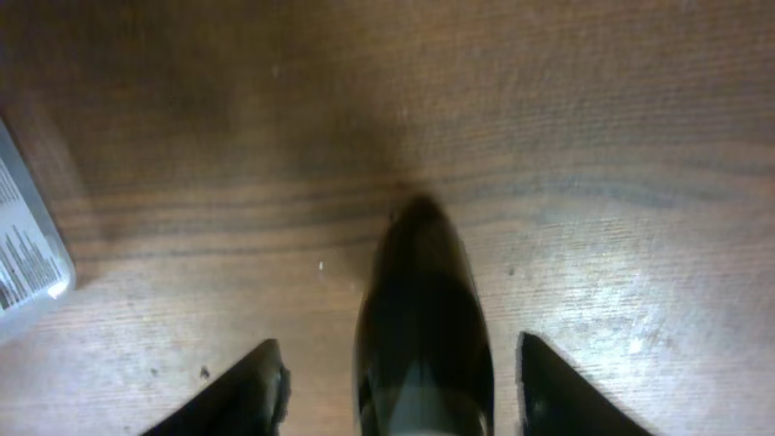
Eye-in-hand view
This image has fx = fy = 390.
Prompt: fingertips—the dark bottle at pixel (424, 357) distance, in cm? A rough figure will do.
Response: Roughly 2 centimeters

